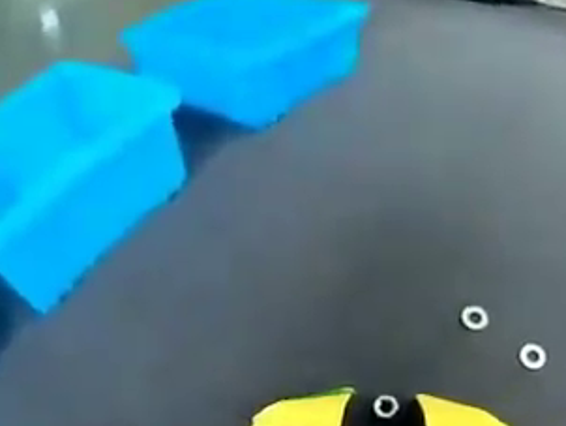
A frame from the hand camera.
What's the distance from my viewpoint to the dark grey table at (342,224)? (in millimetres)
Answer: I'd say 176 mm.
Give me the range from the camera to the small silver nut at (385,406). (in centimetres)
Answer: The camera is 11.5 cm from the small silver nut at (385,406).
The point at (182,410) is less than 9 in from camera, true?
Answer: yep
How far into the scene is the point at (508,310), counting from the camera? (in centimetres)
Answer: Looks like 13.1 cm.
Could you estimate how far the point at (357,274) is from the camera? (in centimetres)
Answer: I'd estimate 15.5 cm.
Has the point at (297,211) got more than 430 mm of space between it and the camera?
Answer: nope
